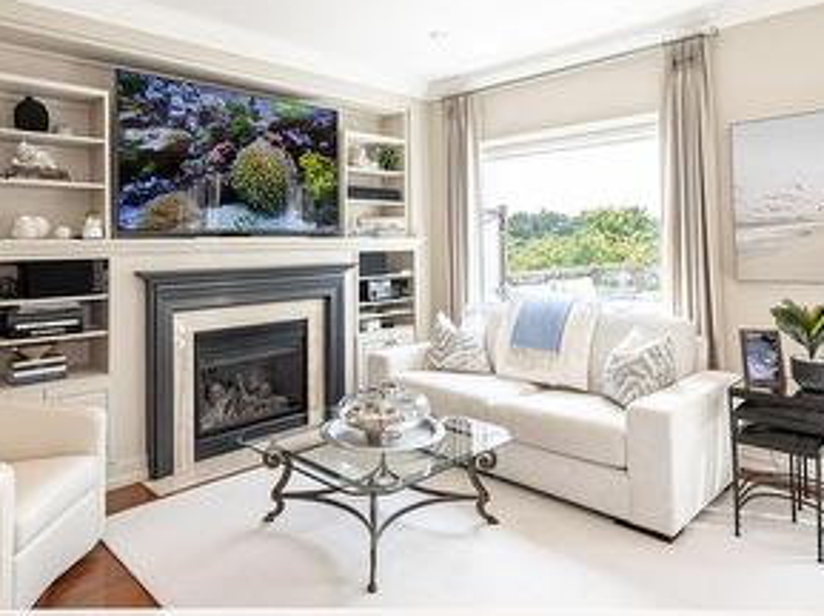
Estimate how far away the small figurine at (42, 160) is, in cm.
307.6
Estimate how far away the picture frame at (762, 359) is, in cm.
289.8
